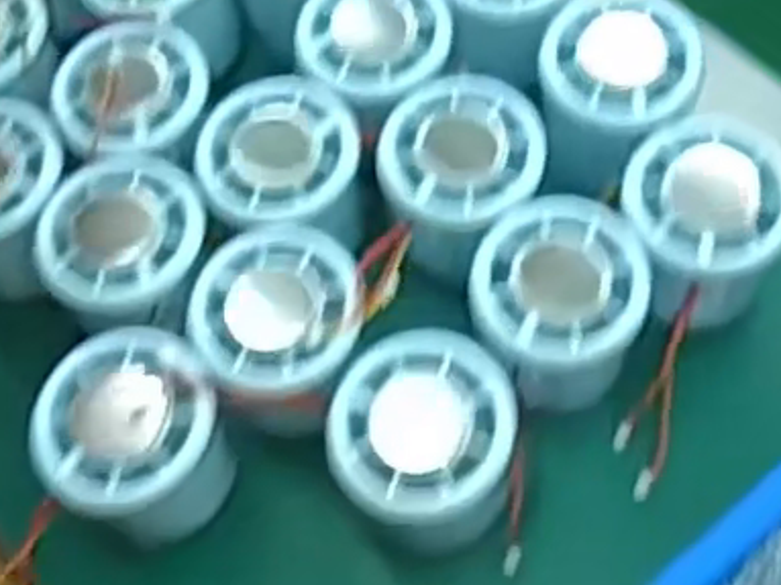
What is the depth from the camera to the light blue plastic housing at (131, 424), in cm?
40.0
